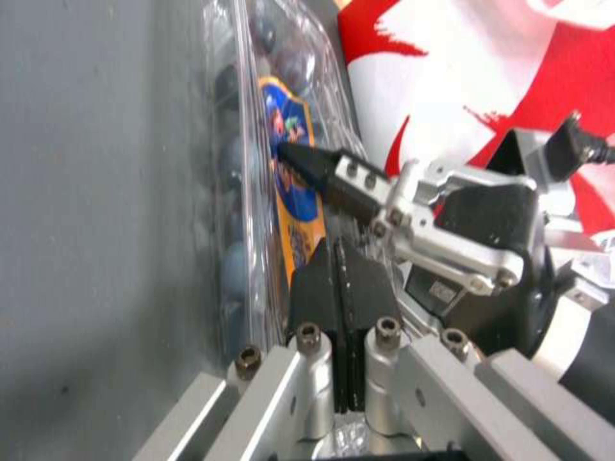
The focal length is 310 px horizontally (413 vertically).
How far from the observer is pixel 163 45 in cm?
14.5

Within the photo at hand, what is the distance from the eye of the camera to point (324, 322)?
0.098 metres

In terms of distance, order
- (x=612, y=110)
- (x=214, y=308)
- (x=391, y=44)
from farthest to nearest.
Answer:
(x=391, y=44) → (x=612, y=110) → (x=214, y=308)

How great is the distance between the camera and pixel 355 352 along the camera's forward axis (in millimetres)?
95

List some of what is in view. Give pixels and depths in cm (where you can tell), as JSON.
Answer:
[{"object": "container", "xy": [250, 212]}, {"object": "takeout bag", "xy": [449, 77], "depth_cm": 27.2}]

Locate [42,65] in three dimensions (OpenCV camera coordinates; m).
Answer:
(-0.085, -0.042, 0.101)

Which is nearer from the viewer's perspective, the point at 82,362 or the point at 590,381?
the point at 82,362

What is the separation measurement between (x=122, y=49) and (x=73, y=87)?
2.8cm

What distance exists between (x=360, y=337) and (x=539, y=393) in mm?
44

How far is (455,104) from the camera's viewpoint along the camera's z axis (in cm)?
26.6

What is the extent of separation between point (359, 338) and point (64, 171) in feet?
0.327

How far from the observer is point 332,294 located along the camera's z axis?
0.107m

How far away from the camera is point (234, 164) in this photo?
0.142 m

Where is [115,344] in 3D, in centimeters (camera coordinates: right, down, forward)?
(-5.9, 2.5, 9.7)

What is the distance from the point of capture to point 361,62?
0.349 metres

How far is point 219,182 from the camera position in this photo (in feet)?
0.483

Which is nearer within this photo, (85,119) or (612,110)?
(85,119)

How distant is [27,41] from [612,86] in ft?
1.028
